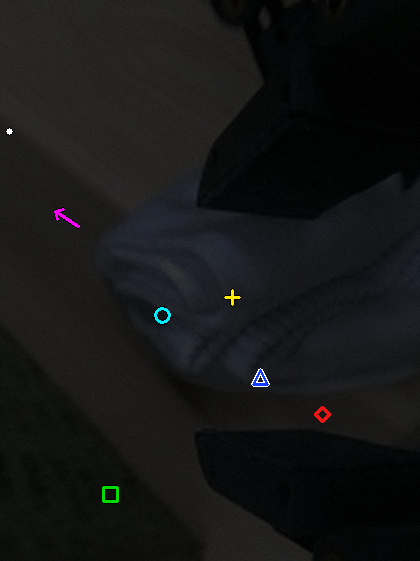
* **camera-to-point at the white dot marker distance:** 26 cm
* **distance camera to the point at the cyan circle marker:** 12 cm
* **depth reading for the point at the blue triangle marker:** 12 cm
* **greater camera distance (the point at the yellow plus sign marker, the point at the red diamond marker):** the point at the red diamond marker
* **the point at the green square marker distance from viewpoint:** 14 cm
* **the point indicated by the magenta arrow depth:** 23 cm
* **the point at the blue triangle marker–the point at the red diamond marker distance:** 4 cm
